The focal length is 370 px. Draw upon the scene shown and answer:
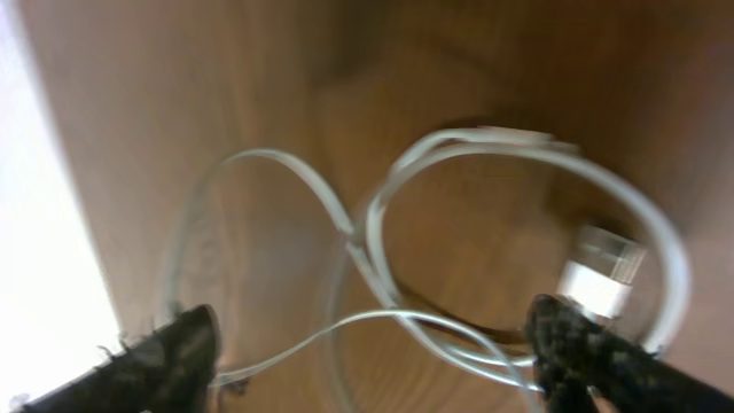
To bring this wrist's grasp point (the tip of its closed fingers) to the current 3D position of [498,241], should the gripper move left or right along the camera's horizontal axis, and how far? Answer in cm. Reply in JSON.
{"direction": "right", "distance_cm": 4.6}

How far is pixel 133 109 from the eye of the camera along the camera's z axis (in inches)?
10.51

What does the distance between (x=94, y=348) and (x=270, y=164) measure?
0.740 metres

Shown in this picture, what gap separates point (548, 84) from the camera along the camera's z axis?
100mm

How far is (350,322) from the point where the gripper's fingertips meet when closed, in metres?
0.112

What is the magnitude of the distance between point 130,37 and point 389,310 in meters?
0.226

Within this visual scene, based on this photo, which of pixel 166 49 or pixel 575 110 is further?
pixel 166 49

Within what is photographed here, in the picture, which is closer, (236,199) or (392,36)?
(392,36)

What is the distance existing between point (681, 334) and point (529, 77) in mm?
84

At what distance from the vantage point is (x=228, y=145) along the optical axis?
0.207 metres

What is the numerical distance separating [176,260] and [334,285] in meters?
0.208

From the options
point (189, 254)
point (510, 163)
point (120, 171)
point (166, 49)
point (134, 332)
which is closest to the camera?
point (510, 163)

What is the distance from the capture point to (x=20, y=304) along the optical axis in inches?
20.93

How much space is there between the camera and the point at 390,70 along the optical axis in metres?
0.127

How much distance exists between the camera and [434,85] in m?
0.120

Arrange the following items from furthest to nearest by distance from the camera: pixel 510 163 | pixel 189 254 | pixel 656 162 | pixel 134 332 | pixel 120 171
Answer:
pixel 134 332 → pixel 120 171 → pixel 189 254 → pixel 510 163 → pixel 656 162

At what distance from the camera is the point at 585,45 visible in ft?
0.299

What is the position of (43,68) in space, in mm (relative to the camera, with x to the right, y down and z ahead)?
(-308, -131, 354)

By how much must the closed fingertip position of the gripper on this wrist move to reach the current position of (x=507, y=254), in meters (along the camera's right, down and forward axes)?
(0.050, -0.018, 0.033)

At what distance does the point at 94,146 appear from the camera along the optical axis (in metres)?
0.350

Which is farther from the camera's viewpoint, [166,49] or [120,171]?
[120,171]

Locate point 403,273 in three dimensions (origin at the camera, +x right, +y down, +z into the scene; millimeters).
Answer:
(17, 30, 162)

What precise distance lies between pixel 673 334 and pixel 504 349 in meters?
0.056

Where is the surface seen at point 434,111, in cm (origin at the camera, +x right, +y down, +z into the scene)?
(2.3, -3.1, 12.3)

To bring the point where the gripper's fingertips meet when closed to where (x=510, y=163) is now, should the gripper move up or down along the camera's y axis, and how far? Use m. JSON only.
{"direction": "up", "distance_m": 0.048}

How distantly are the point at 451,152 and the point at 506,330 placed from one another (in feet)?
0.236

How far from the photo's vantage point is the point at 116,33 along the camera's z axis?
237 mm
